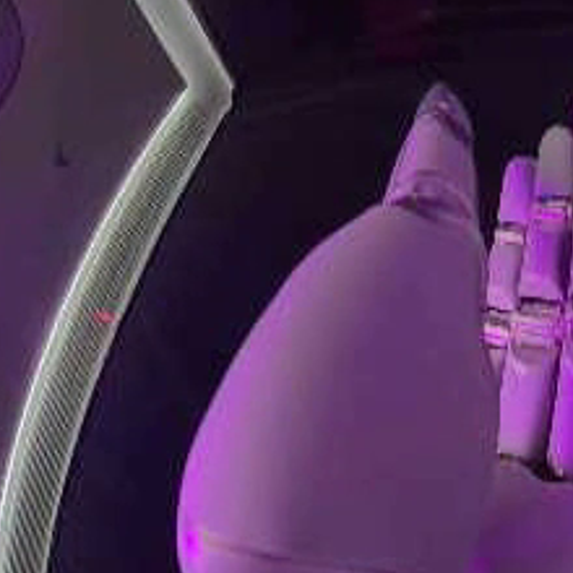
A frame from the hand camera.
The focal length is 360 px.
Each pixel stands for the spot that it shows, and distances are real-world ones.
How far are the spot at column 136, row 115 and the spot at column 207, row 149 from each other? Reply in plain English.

Straight-line distance, the spot at column 136, row 115 to the spot at column 207, row 149: 0.34 meters.

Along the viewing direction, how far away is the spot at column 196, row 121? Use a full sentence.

The spot at column 196, row 121 is at a depth of 1.55 meters.

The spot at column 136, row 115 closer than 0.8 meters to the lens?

no

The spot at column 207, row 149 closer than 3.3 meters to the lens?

yes

